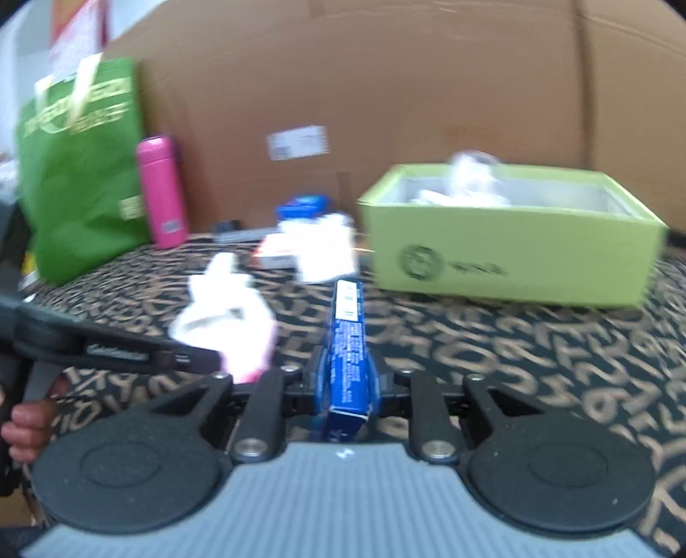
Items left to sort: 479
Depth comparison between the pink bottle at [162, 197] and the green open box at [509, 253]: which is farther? pink bottle
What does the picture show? A black gripper holds a small blue box above a table with a black and tan patterned cloth, with an open green box, a pink bottle and a green bag behind it.
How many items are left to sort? There are 479 items left to sort.
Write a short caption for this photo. A gripper grasps a slim blue box over a patterned tablecloth.
